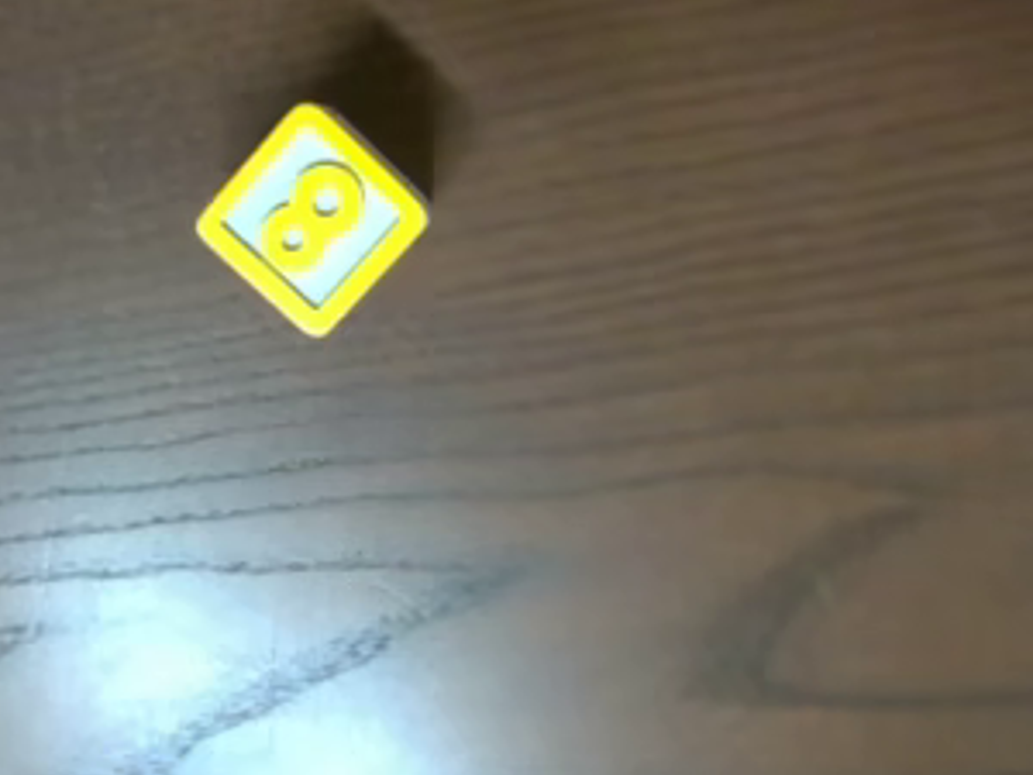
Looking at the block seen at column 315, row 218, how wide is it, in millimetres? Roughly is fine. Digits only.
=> 29
